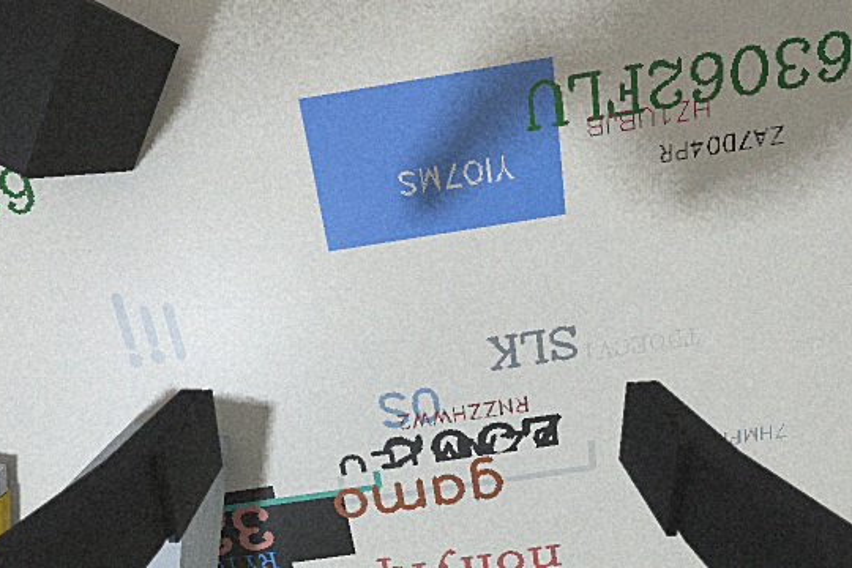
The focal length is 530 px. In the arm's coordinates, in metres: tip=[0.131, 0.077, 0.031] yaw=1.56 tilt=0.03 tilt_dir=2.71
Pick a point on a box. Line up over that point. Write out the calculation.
Box: pixel (35, 82)
Spot straight below the gripper: (413, 292)
Offset right in the picture ~ -0.087 m
Offset up in the picture ~ 0.067 m
Picture right, in the arm's axes = (cos(yaw), sin(yaw)) = (cos(1.56), sin(1.56)) = (0.011, 1.000)
Picture up, in the arm's axes = (-sin(yaw), cos(yaw)) = (-1.000, 0.011)
Move = offset right * picture right + offset up * picture up = -0.087 * (0.011, 1.000) + 0.067 * (-1.000, 0.011) = (-0.068, -0.086) m
Target = tip + move = (0.131, 0.077) + (-0.068, -0.086) = (0.063, -0.009) m
Length of the move = sqrt((-0.068)**2 + (-0.086)**2) = 0.110 m
Lined up already (within 0.02 m)? 0.110 >= 0.02, so no
